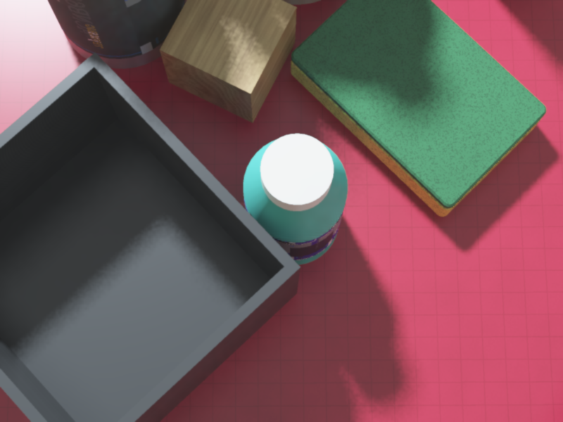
The z-distance from the camera to the sponge at (x=417, y=94) is 55.6 centimetres.
The point at (x=70, y=268) appears at a camera distance of 56.0 centimetres.
Between the bottle at (x=297, y=195) and the block at (x=230, y=50), the one that comes first in depth is the bottle.
The vector from the sponge at (x=417, y=94) to the block at (x=230, y=50) has a length of 9.5 centimetres.
The point at (x=426, y=356) is at a depth of 55.5 centimetres.
In camera coordinates, the point at (x=554, y=207) has a depth of 57.1 centimetres.
From where the picture was taken, the point at (x=332, y=32) is about 56.3 centimetres away.
From where the picture was taken, the point at (x=179, y=8) is about 56.6 centimetres away.
